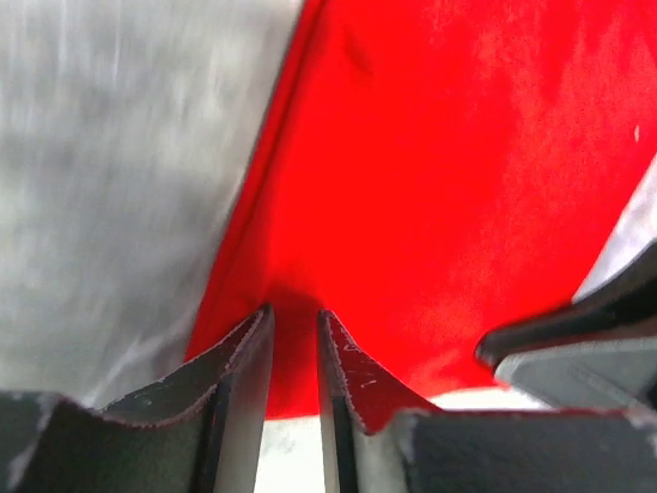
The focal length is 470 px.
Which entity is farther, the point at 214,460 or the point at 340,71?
the point at 340,71

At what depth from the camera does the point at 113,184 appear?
106mm

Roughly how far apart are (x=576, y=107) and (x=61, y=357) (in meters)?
0.207

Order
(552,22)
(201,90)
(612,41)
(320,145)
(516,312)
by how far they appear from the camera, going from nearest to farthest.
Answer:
(201,90) < (320,145) < (552,22) < (612,41) < (516,312)

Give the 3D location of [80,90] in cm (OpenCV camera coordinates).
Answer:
(-5.1, -3.2, 9.4)

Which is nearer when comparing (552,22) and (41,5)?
(41,5)

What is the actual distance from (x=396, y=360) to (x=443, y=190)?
0.076 m

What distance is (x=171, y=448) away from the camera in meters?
0.044

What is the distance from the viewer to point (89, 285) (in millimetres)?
113

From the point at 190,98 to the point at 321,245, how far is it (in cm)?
6.1

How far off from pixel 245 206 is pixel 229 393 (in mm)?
61

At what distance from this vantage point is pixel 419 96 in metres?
0.147

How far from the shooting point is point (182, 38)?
10.2 cm

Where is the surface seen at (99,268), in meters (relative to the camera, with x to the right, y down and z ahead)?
(-0.056, 0.005, 0.113)

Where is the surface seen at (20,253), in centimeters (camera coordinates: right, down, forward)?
(-6.8, 0.1, 10.0)

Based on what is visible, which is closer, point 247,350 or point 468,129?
point 247,350

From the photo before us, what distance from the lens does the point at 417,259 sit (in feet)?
0.596

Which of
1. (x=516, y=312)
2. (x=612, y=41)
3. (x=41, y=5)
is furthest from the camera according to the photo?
(x=516, y=312)

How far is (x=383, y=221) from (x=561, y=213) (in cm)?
11.5

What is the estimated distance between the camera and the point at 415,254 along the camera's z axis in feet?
0.589

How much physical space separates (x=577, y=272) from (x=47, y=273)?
0.818ft

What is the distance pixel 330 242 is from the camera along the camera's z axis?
152 mm

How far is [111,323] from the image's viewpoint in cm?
12.1
